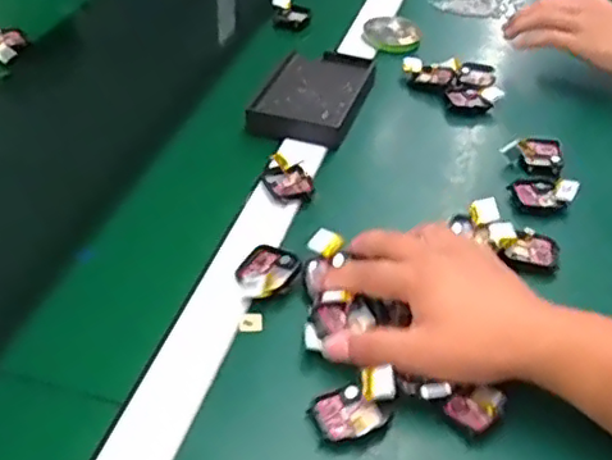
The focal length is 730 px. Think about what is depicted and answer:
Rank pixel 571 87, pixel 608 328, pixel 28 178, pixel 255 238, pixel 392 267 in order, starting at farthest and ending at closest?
pixel 28 178 → pixel 571 87 → pixel 255 238 → pixel 392 267 → pixel 608 328

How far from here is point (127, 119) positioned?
1.453m

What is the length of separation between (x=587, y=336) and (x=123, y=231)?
0.352 meters

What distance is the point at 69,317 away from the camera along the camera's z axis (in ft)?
1.691

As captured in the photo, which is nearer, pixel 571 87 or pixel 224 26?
pixel 571 87

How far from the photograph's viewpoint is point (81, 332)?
0.509m

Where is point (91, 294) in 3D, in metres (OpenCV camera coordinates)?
(-0.153, 0.046, 0.533)

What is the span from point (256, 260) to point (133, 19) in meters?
1.023

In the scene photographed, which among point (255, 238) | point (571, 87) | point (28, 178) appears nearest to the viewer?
point (255, 238)

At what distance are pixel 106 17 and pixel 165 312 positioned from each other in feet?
3.324

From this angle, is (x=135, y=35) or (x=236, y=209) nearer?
(x=236, y=209)

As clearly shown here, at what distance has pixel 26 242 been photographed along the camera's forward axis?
4.348 ft

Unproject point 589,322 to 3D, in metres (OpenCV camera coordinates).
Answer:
(0.172, 0.056, 0.430)

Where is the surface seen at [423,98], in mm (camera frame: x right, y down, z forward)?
(121, -135, 756)

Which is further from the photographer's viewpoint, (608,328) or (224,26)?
(224,26)

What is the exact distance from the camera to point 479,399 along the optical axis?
461 mm

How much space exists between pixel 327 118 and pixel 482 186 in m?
0.155

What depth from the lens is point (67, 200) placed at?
1.387 m

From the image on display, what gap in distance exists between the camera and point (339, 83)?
2.410 feet

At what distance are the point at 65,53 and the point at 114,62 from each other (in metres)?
0.089

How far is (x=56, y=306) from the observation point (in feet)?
1.704

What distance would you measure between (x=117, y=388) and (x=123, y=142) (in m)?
1.028

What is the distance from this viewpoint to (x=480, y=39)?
864 mm
